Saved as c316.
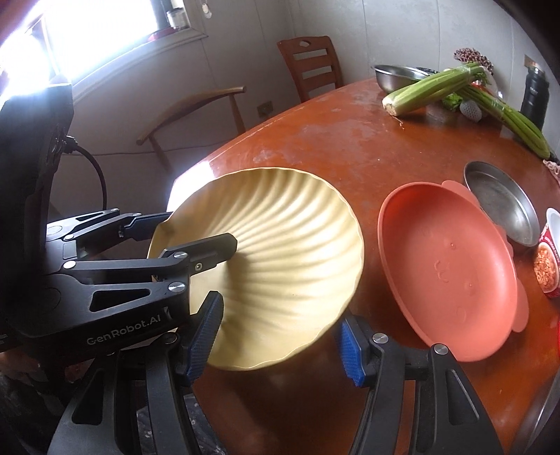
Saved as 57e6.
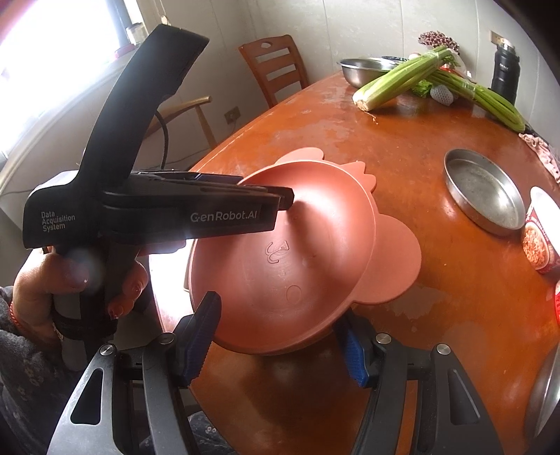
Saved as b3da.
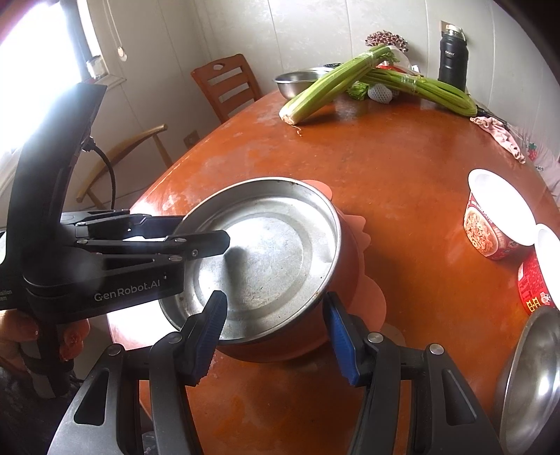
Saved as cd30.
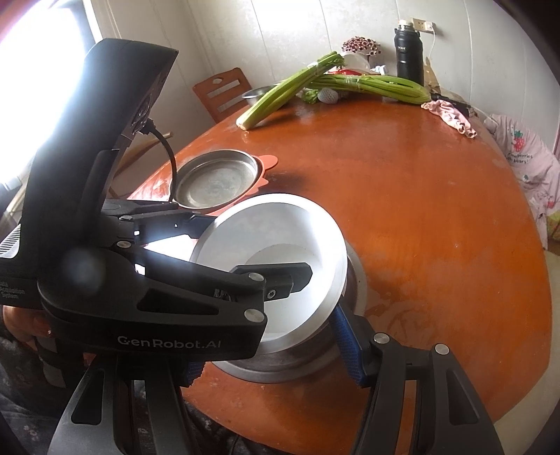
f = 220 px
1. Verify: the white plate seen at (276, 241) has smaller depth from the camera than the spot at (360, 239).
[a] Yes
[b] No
[a]
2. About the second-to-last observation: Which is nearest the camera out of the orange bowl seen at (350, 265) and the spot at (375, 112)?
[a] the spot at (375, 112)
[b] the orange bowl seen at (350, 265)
[b]
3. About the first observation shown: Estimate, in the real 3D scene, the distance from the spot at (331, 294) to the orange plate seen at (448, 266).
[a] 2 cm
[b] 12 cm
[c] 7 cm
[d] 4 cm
[b]
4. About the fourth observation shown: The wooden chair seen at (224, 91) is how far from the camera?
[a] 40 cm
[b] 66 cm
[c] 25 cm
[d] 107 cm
[d]
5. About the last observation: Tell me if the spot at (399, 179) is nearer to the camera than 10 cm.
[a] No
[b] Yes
[a]
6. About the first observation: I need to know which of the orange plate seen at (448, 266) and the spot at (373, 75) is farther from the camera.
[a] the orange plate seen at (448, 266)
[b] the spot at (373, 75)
[b]
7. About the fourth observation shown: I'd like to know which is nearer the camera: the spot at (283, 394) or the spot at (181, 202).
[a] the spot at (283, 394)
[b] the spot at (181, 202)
[a]
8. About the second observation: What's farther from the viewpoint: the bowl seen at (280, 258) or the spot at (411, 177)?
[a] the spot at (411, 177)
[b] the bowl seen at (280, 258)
[a]
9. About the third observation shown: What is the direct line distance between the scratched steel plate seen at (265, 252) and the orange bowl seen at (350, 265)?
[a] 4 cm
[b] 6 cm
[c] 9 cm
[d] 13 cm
[b]
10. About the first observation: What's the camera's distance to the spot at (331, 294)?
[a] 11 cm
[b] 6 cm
[a]
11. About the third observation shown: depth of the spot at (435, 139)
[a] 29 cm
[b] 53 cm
[a]
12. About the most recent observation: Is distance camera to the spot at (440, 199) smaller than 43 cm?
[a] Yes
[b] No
[a]
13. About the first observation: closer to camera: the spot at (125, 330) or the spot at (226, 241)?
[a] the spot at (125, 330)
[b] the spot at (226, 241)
[a]
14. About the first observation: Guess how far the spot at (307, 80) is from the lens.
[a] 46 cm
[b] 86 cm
[b]
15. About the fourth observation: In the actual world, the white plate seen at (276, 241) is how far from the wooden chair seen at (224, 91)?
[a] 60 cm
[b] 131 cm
[b]
